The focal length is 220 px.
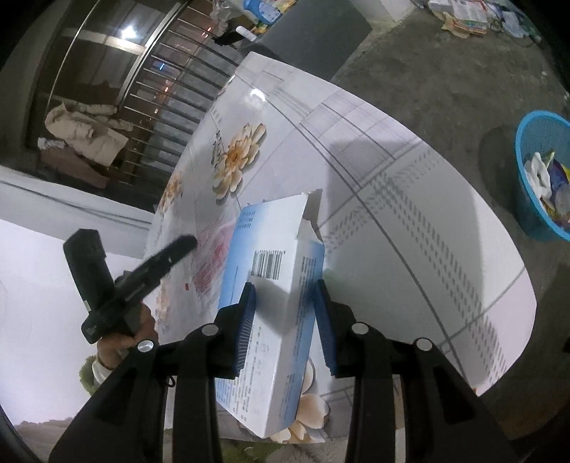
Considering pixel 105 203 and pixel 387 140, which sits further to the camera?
pixel 105 203

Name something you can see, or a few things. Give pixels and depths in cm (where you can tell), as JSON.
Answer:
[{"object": "blue basket", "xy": [534, 214]}, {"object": "counter", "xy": [410, 199], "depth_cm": 10.4}, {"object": "opened carton", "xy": [274, 285], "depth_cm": 12.1}]

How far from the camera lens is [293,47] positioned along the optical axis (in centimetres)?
68.5

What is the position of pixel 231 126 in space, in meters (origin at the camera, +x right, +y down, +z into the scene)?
(-0.078, -0.168, 0.303)

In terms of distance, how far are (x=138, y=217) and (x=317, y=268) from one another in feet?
5.190

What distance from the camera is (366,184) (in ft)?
0.410

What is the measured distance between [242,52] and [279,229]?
118.1 centimetres

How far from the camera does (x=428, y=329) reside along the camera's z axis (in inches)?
3.16

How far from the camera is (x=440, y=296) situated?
8.1 centimetres

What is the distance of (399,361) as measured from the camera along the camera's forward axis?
0.064 metres

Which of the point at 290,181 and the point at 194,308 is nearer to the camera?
the point at 290,181

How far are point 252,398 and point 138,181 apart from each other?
9.221 feet

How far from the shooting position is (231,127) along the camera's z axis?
30.4 cm

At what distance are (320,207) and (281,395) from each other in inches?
4.83

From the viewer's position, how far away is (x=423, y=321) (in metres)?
0.083

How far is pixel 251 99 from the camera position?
0.278 metres

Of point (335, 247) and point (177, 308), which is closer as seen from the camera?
point (335, 247)

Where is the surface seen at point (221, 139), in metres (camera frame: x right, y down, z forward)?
(-0.097, -0.153, 0.318)
